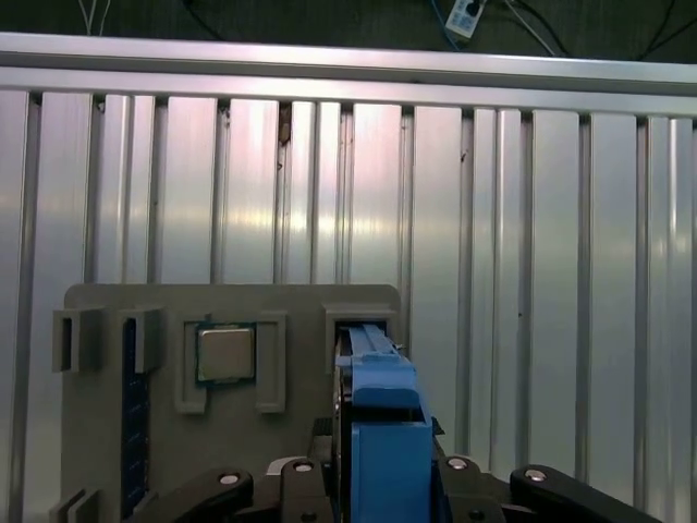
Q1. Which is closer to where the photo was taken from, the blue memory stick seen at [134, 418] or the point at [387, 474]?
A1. The point at [387, 474]

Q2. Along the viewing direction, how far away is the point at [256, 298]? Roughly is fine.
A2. 266 mm

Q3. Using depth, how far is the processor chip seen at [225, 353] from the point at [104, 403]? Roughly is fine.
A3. 81 mm

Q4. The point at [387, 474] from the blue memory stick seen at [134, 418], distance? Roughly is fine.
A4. 192 mm

